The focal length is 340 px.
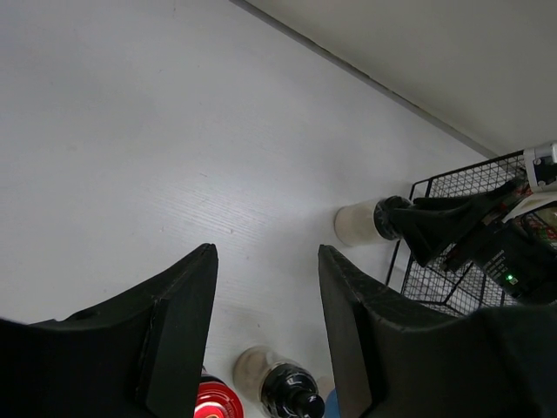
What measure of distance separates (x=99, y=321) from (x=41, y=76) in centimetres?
42.3

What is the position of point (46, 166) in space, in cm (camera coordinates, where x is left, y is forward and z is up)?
(25.2, 36.3, 5.1)

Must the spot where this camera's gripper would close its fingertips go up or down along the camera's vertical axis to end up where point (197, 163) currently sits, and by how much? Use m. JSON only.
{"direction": "up", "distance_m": 0.082}

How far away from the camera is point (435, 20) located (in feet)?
1.612

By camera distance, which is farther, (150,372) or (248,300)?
(248,300)

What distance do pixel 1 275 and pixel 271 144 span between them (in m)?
0.349

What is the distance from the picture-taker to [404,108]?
0.643 metres

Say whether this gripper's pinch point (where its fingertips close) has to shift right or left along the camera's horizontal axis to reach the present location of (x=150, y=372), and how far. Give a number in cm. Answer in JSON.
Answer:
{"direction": "left", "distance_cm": 2.2}

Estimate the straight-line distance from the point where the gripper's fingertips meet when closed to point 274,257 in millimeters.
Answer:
325

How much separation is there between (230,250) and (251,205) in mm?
68

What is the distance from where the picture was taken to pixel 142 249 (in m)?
0.394

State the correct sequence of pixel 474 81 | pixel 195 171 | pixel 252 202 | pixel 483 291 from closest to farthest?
pixel 195 171 → pixel 252 202 → pixel 474 81 → pixel 483 291

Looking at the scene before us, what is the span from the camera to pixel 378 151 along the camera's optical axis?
23.39 inches

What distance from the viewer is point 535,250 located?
30.8 cm

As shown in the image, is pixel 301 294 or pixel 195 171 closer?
pixel 195 171

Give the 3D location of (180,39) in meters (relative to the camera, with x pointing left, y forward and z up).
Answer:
(0.136, 0.456, 0.235)

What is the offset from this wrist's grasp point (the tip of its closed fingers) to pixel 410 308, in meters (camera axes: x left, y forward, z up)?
(-0.035, -0.072, -0.005)

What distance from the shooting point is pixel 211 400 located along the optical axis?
0.900 ft

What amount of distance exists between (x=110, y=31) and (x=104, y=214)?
228 mm

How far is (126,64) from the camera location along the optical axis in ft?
1.373

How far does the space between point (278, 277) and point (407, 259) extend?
0.248 m

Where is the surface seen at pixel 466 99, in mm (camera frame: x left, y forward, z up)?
(-349, 636, 215)

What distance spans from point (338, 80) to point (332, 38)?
67mm

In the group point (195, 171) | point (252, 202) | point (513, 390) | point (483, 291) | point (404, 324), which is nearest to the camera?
point (513, 390)

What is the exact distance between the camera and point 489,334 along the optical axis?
3.4 cm

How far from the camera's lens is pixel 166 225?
412 mm

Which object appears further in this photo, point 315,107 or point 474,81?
point 474,81
